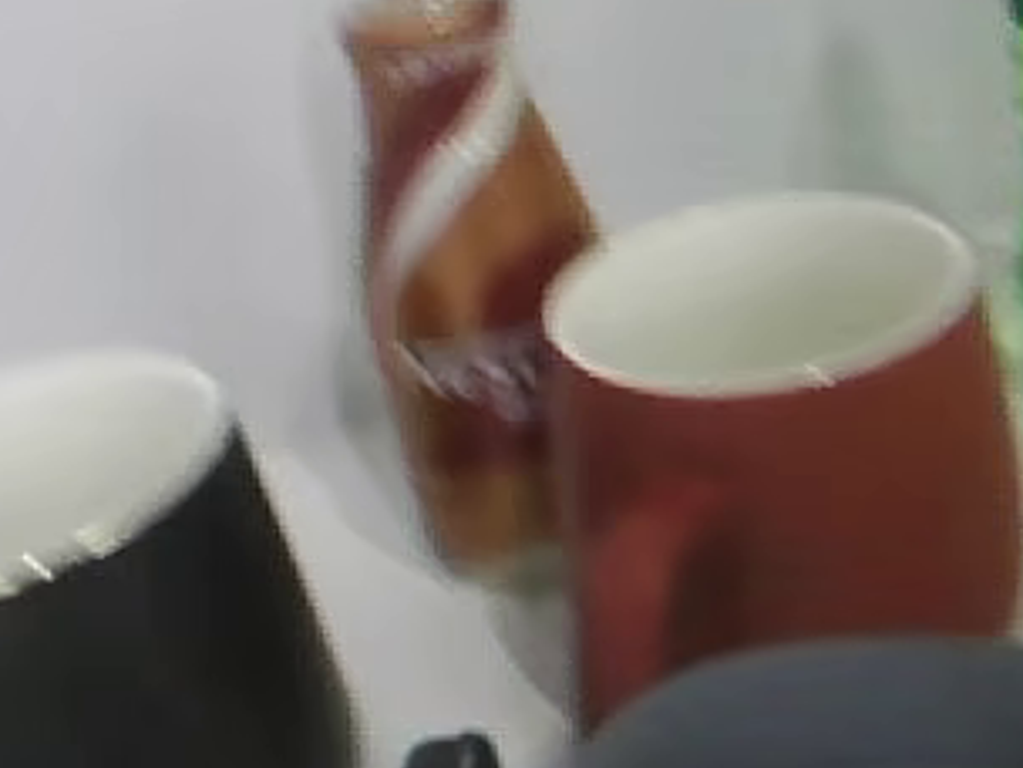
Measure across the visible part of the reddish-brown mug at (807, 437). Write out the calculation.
True size ≈ 8.0 cm
Edges: (560, 482), (1007, 401)
Size in pixels = sqrt((1007 - 560)^2 + (482 - 401)^2) = 454 px
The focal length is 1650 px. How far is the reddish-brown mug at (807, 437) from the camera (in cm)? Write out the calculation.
Depth = focal length * true size / size in pixels = 1650 * 8.0 / 454 = 29.1 cm
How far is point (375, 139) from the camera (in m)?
0.343
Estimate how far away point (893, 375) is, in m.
0.270
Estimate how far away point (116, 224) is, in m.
0.421
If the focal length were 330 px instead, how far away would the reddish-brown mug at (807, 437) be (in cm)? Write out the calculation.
Depth = focal length * true size / size in pixels = 330 * 8.0 / 454 = 5.8 cm
